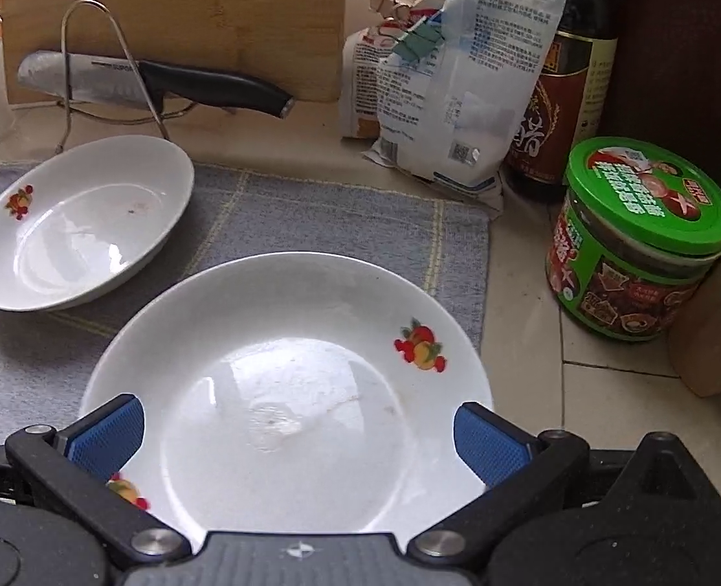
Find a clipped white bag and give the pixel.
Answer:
[453, 105]

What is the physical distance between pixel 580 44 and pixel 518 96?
52 millimetres

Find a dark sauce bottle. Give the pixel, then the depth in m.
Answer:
[568,34], 0.231 m

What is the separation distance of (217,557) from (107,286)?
0.762 feet

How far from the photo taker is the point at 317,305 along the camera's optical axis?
24.2cm

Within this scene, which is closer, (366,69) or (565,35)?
(565,35)

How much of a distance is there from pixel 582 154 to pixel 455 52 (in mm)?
102

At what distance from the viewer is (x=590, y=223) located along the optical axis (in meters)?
0.220

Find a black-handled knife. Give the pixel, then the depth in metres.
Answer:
(162, 80), 0.314 metres

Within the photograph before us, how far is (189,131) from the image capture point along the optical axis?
1.300 ft

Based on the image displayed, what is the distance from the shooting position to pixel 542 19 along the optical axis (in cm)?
22.6

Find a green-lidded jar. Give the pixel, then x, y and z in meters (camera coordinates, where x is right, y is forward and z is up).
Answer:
(640, 234), at (0.130, 0.194, 0.026)

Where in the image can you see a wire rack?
[66,63]

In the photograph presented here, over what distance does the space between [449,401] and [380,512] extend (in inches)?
2.23

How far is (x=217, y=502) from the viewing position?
191 millimetres

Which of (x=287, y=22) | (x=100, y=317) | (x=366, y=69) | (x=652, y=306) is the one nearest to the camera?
(x=652, y=306)

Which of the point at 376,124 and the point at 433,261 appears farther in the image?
the point at 376,124

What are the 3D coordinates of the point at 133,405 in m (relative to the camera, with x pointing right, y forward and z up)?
(-0.060, 0.117, -0.031)

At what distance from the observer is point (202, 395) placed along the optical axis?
226 mm

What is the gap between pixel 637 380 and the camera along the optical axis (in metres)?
0.232

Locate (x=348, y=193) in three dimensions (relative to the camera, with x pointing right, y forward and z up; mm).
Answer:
(-8, 327, 69)

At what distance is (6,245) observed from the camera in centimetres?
28.4
